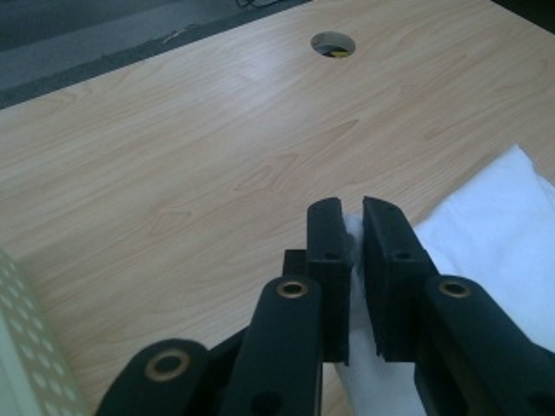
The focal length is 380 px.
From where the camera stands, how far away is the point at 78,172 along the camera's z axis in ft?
0.997

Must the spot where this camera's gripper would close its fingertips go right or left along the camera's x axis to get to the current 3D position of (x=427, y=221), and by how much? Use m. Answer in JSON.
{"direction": "right", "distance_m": 0.092}

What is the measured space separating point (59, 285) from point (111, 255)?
0.112ft

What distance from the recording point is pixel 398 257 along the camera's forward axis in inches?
3.10

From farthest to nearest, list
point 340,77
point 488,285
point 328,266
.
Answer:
point 340,77 → point 488,285 → point 328,266

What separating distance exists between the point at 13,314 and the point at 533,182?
0.354 metres

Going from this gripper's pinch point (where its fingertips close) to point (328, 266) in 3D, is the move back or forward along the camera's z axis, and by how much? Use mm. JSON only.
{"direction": "back", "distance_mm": 35}

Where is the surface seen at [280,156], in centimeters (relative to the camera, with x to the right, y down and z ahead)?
(0.3, -4.2, 31.4)

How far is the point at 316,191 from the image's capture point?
0.294m

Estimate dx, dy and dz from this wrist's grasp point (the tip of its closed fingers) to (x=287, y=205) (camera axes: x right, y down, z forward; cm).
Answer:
(-1.2, -0.9, 17.5)

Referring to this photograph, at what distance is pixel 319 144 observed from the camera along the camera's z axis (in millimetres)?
323

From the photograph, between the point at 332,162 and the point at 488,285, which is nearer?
the point at 488,285

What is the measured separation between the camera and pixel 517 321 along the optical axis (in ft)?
0.767

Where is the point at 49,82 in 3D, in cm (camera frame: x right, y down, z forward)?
(-72.5, -40.3, 127.0)

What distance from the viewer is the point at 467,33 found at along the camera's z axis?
0.427 metres

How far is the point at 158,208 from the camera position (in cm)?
28.5

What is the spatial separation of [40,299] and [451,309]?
258mm

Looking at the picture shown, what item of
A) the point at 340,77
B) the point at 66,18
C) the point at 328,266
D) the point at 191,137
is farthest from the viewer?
the point at 66,18

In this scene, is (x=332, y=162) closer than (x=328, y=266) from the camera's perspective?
No

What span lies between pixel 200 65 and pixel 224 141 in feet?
0.358

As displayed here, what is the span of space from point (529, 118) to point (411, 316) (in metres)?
0.364

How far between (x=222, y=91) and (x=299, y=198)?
0.142 metres

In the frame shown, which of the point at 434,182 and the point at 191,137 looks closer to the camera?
the point at 434,182

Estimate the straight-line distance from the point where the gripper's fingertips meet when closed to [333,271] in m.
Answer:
0.036

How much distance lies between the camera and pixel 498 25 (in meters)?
0.439

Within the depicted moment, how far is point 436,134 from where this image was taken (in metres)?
0.331

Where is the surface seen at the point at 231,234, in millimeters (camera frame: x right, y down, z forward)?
(-32, 19, 272)
